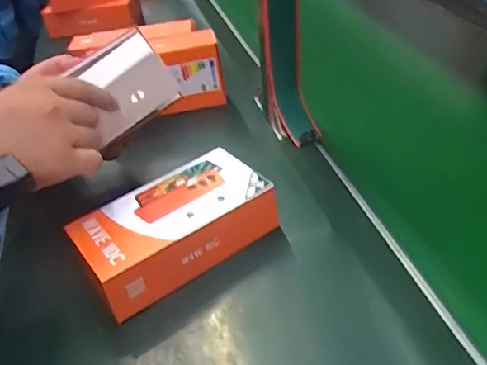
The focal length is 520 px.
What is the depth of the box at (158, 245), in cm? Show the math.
Endpoints: (96, 277), (267, 179)
Real size ≈ 20.0 cm
Size in the image = √((267 − 96)² + (277 − 179)²) = 197 px
Distance from the camera = focal length × real size / size in the image = 520 × 20.0 / 197 = 52.8 cm
